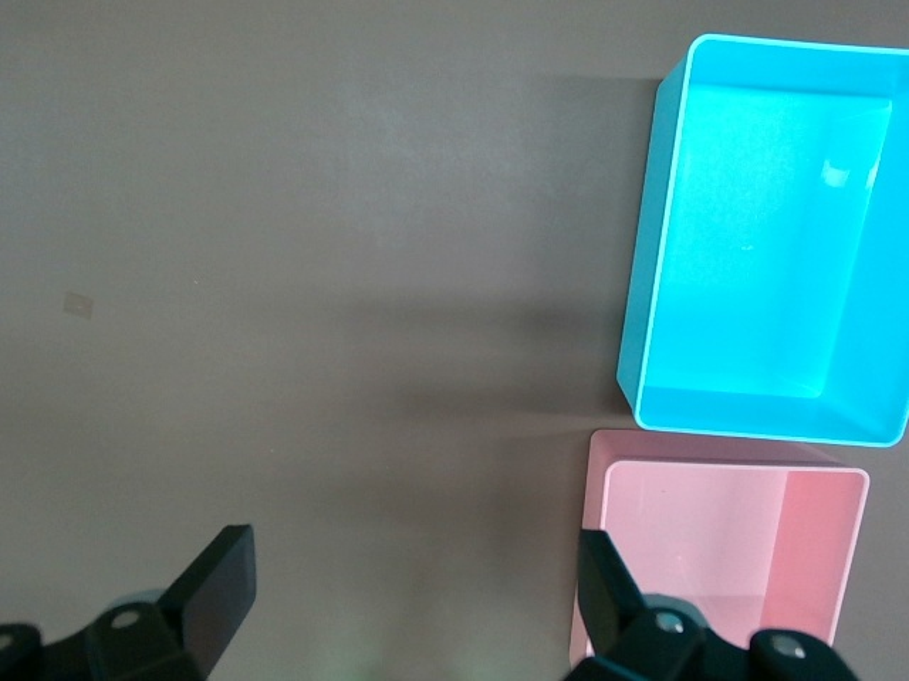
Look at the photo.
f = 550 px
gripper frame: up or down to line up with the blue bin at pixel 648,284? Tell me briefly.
Move up.
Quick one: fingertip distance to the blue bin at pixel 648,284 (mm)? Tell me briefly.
378 millimeters away.
